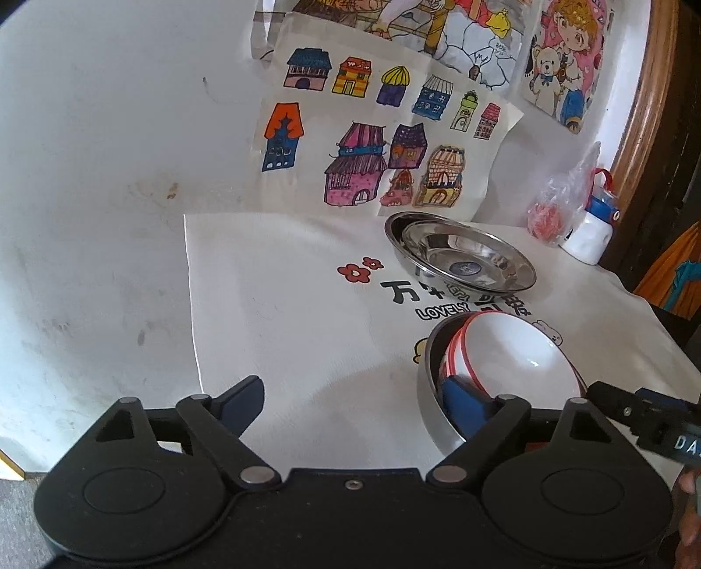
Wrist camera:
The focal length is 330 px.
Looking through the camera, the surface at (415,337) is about 26cm away.
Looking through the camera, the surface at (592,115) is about 49cm away.
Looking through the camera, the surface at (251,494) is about 5cm away.
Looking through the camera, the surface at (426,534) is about 4cm away.
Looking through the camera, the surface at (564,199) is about 49cm away.
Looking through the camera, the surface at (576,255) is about 55cm away.
